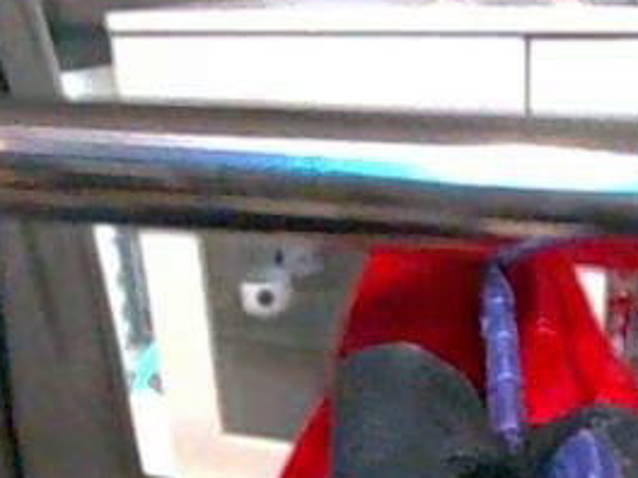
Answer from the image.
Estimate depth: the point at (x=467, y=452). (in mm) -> The depth is 73 millimetres.
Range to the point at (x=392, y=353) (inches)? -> The camera is 3.6 inches from the point at (x=392, y=353).
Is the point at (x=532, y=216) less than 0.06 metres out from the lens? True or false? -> false
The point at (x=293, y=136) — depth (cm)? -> 15.6 centimetres or so.
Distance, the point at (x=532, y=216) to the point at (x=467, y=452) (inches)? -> Just about 2.7 inches.
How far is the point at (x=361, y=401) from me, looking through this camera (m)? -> The camera is 0.083 metres from the point at (x=361, y=401).
